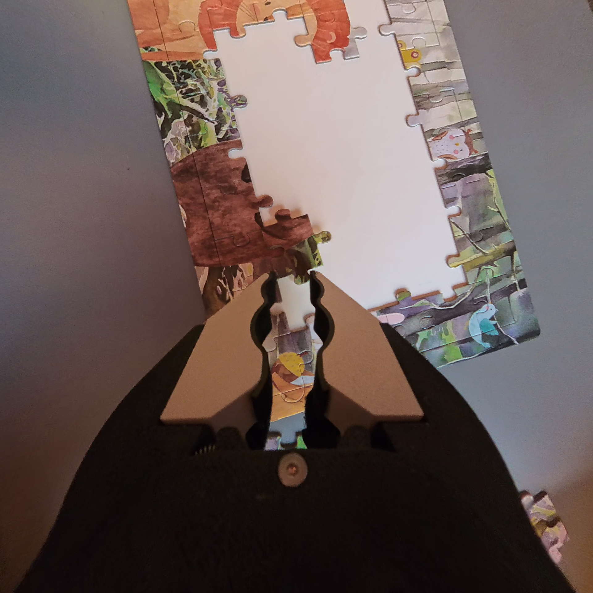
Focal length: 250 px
[request] point x=317, y=394 vs point x=452, y=9, which is further away
Use a full sentence.
[reply] Comparing point x=317, y=394 with point x=452, y=9, the object at greater depth is point x=452, y=9.
[request] Tell me how far into the scene point x=323, y=74 sits, measured from the camera. Give it in m. Use a full sentence.
[reply] From the viewpoint of this photo, point x=323, y=74 is 0.174m away.
[request] How far does point x=15, y=404 lie from the point of view of this shot, in m? Use a full sentence.
[reply] Point x=15, y=404 lies at roughly 0.143m from the camera.
[request] Please report the distance between the lens and point x=532, y=201. Give it in m. Use a full sentence.
[reply] The camera sees point x=532, y=201 at a depth of 0.184m.
